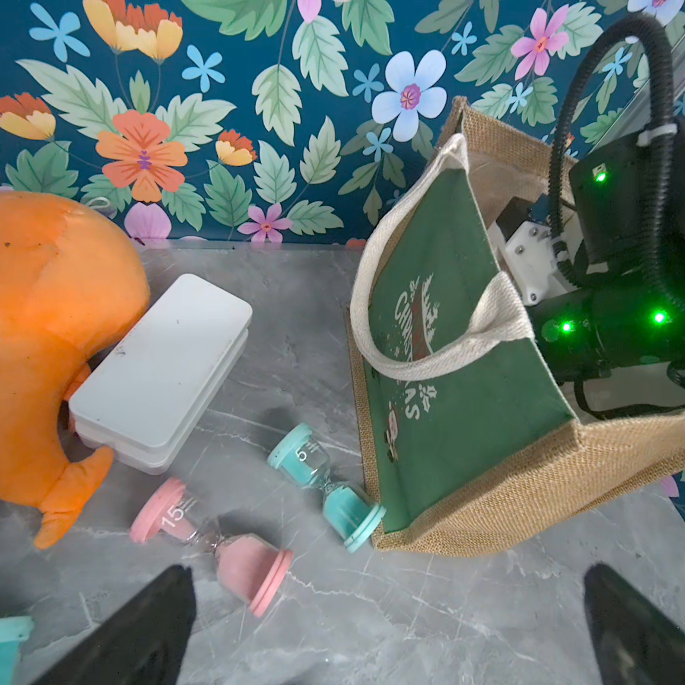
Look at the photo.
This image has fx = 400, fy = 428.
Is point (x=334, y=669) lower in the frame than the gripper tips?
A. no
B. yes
B
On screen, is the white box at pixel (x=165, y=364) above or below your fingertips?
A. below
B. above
B
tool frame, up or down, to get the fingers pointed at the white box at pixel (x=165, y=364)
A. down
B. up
A
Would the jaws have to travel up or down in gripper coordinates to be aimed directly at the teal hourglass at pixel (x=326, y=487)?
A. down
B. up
A
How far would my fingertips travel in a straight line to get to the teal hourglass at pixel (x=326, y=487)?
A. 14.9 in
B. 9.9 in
B
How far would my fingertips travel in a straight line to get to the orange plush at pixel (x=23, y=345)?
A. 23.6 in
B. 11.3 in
B
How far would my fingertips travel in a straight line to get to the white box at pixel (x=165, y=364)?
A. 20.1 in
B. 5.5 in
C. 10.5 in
C
